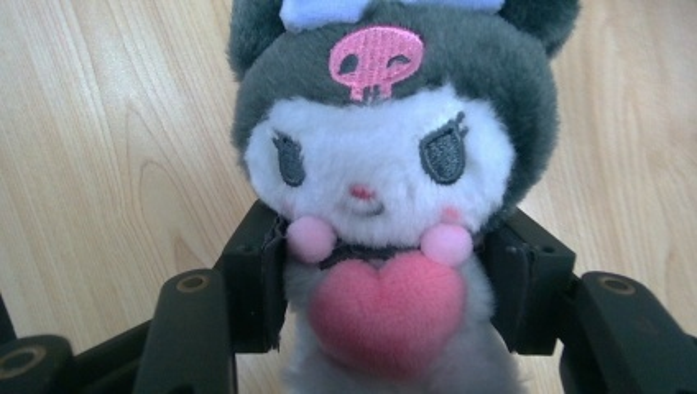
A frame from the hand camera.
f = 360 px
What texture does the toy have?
Fluffy
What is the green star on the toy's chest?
It's a pink heart, not a green star
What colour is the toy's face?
White
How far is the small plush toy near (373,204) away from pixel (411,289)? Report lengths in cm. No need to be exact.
2 centimeters.
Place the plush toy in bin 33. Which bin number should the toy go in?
Bin 33
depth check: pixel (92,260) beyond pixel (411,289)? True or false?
True.
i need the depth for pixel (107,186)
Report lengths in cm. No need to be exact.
18 centimeters.
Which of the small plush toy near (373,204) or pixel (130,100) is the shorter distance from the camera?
The small plush toy near (373,204).
